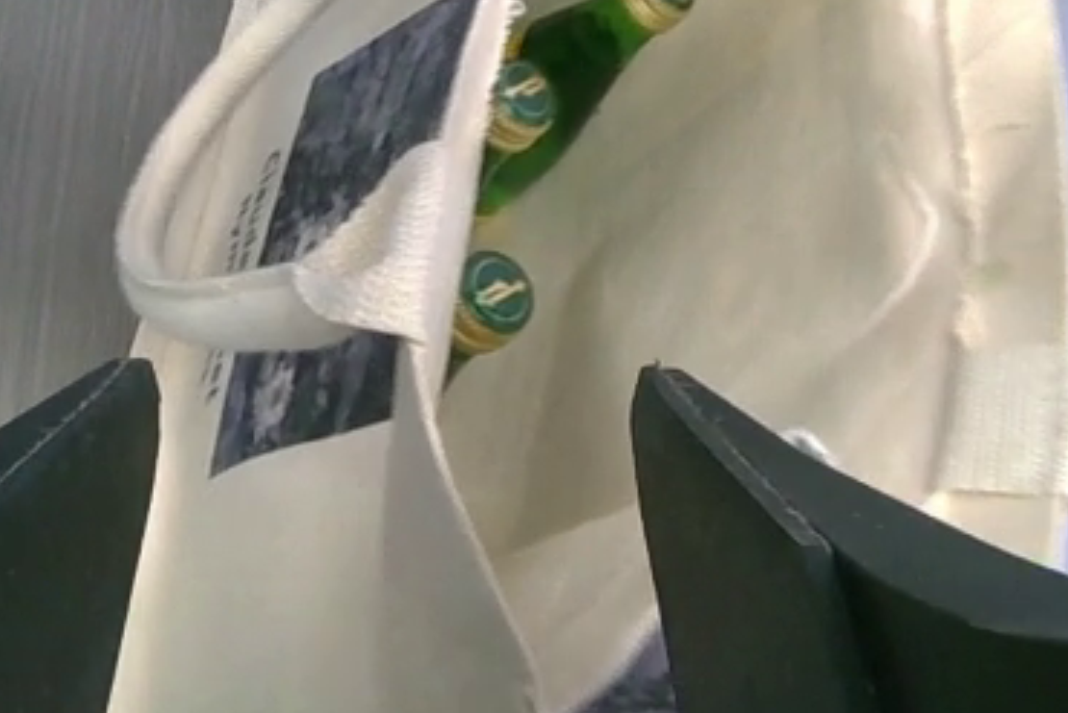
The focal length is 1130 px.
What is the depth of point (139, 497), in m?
0.14
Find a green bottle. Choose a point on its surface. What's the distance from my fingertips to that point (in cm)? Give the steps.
Where the fingertips would meet: pixel (390, 392), depth ≈ 14.9 cm
Green bottle: pixel (584, 41), depth ≈ 44.3 cm
Forward = object depth - fingertip depth = 44.3 - 14.9 = 29.4 cm
Right of the fingertips ≈ 7.1 cm
Down from the fingertips ≈ -10.2 cm
Distance = √(forward² + right² + down²) = √(29.4² + 7.1² + (-10.2)²) = 31.9 cm
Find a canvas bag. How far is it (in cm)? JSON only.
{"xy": [806, 212], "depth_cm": 35.6}
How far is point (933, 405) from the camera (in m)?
0.27
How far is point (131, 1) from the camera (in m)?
0.51
